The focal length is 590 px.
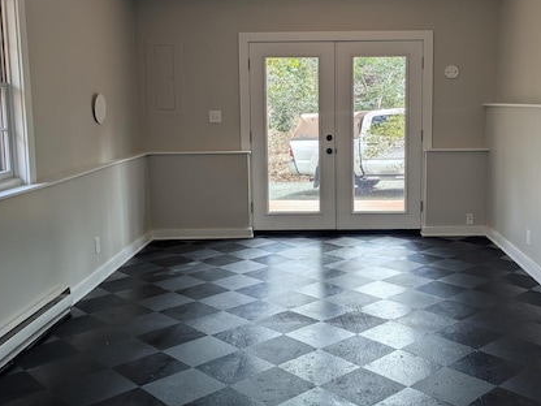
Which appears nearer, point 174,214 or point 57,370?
point 57,370

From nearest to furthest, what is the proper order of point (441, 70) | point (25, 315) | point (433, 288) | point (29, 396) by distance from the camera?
1. point (29, 396)
2. point (25, 315)
3. point (433, 288)
4. point (441, 70)

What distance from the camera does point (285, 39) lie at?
543cm

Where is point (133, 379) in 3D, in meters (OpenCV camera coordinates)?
(-0.65, 0.84, 2.93)

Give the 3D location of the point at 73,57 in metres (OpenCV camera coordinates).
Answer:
(-1.35, -1.00, 4.14)

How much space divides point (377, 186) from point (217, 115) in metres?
1.69

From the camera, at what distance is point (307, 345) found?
321 cm

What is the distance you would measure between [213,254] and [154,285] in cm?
90

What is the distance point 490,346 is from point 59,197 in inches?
107

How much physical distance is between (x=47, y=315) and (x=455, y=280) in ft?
8.90

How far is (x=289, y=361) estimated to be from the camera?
120 inches

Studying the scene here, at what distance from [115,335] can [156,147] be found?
102 inches

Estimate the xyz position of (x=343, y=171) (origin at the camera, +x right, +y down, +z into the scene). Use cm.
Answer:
(71, -31, 564)

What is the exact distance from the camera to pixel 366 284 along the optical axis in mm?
4200

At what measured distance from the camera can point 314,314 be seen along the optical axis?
3.66 metres

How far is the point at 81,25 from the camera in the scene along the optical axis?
429 cm

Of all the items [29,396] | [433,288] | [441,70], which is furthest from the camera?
[441,70]

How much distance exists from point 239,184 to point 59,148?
6.78 ft

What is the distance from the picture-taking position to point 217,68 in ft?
18.2

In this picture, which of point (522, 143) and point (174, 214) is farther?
point (174, 214)

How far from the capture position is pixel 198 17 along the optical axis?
547 centimetres

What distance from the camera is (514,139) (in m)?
4.63

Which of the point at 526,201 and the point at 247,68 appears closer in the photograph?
the point at 526,201
